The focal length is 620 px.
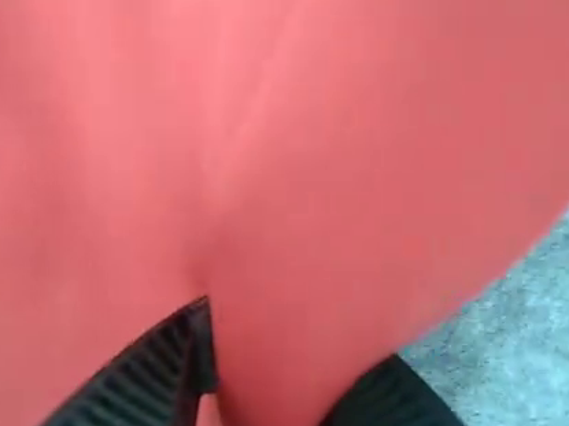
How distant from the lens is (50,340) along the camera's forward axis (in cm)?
16.1

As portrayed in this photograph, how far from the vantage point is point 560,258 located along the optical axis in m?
0.17

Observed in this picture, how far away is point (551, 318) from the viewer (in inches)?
6.69

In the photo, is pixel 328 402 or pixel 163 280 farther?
pixel 163 280

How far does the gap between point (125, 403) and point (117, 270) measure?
0.07 metres

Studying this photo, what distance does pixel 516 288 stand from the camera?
166mm

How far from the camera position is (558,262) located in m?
0.17

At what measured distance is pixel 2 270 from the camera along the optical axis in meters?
0.16

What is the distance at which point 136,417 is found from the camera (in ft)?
0.31

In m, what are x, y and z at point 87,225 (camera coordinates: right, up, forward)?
(-0.049, -0.003, 0.156)

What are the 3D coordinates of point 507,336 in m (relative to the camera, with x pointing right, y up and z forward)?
(0.062, -0.034, 0.170)

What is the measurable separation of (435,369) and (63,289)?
101 mm

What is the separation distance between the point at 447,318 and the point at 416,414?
74 millimetres

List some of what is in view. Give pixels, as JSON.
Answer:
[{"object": "folded red shirt", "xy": [259, 91]}]

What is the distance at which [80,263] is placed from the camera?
158 mm

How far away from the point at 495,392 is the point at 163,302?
9.7cm
